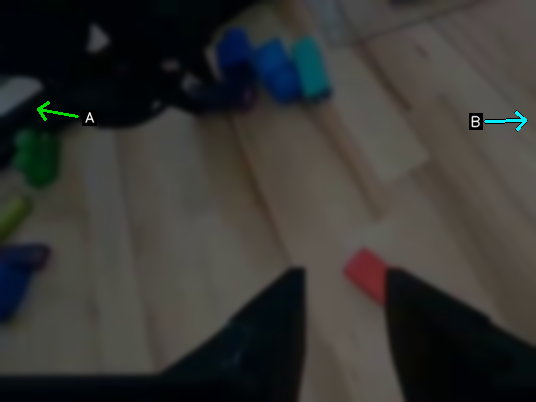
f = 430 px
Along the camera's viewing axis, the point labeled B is 30 centimetres out.
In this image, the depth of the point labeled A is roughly 58 centimetres.
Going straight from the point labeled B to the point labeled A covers 56 centimetres.
